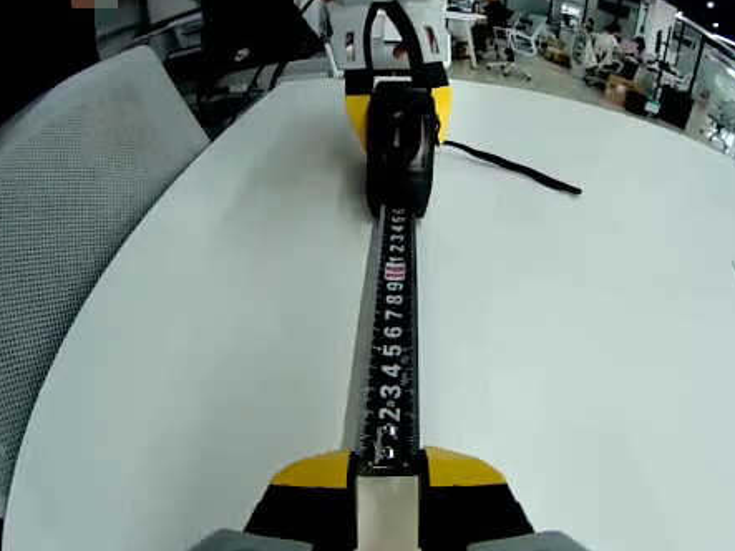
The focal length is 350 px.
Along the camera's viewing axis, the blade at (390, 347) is 0.155 m out.
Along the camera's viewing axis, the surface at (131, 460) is 0.128 m out.
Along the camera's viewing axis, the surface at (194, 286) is 0.209 m out.
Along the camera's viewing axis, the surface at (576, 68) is 3.783 m out.
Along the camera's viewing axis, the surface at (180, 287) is 0.208 m out.
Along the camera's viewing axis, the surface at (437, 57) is 0.235 m out.
